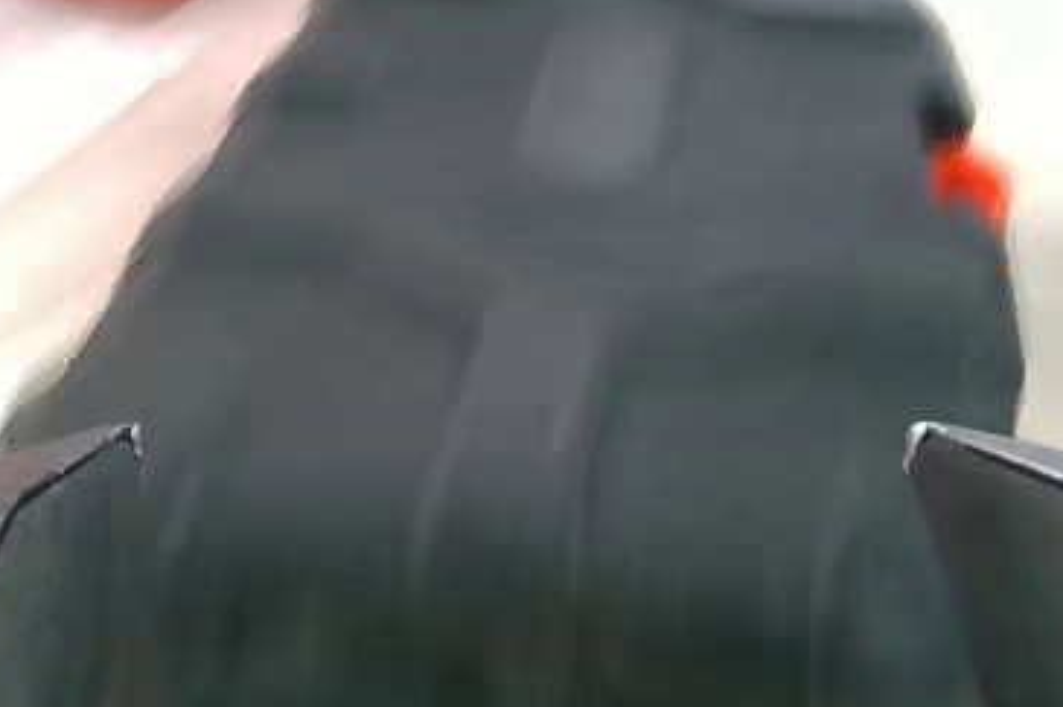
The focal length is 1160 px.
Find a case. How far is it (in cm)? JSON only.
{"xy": [583, 437], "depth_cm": 14.8}
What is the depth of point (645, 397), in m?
0.155
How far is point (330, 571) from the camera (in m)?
0.144
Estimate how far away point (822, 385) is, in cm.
16.1
